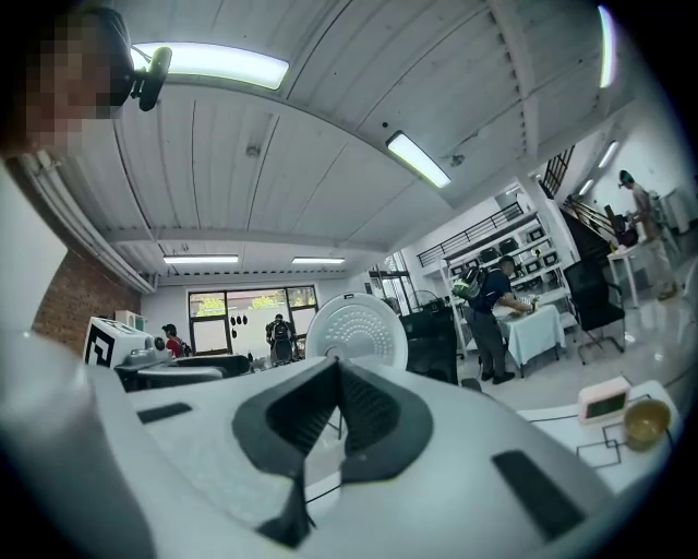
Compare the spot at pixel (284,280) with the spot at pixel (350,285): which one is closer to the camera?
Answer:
The spot at pixel (284,280).
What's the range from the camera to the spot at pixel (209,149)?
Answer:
Approximately 1.1 meters.
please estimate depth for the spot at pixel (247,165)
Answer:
Approximately 1.4 meters.
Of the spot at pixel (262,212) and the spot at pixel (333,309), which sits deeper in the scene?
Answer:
The spot at pixel (262,212).
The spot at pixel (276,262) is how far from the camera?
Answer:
Approximately 3.8 meters.
